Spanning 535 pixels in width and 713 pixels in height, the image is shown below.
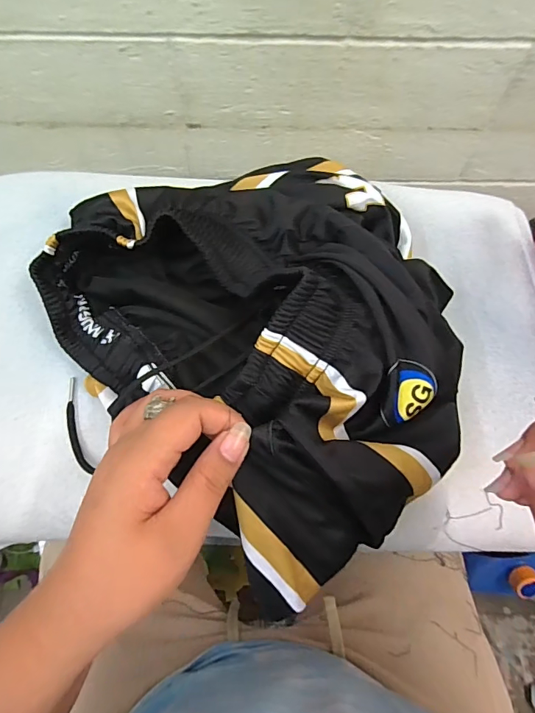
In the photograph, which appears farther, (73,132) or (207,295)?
(73,132)

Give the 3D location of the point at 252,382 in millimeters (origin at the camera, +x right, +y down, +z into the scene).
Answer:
(-9, 16, 265)

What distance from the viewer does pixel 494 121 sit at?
0.55 meters

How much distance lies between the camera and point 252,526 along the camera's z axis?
0.25 meters

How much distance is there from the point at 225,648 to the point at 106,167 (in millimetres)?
614

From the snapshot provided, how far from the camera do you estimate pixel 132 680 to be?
1.326 ft

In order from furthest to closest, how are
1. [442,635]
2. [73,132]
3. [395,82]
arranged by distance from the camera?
[73,132] → [395,82] → [442,635]

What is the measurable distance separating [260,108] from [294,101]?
4.5 centimetres

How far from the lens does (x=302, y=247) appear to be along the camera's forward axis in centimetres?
34.1

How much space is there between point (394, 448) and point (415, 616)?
0.31 metres

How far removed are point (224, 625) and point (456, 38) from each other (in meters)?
0.67

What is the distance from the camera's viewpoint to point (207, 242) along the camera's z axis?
1.044ft

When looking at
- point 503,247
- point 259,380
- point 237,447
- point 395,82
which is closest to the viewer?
point 237,447

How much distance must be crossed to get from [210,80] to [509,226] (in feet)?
1.23

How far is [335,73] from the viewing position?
1.605 ft

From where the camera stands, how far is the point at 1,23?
42.8 centimetres

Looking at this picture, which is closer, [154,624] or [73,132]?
[154,624]

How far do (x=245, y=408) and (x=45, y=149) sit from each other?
534 millimetres

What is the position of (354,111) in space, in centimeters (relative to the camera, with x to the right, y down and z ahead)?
(11.2, -31.9, 53.6)

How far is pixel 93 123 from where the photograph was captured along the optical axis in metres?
0.54

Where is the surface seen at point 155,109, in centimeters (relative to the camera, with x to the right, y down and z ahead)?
(-14.3, -31.7, 52.2)

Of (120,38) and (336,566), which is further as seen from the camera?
(120,38)

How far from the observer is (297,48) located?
1.511ft
